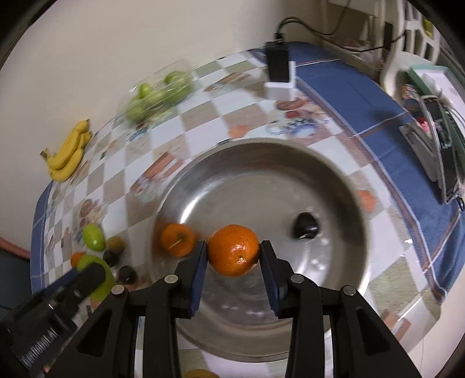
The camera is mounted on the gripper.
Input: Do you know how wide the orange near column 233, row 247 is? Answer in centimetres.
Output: 3.3 cm.
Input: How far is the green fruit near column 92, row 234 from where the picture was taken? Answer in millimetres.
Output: 214 mm.
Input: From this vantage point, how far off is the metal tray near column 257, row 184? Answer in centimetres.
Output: 20.7 cm.
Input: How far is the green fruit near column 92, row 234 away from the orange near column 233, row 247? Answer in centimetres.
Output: 24.6 cm.
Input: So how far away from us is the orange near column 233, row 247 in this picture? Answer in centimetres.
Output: 10.7 cm.
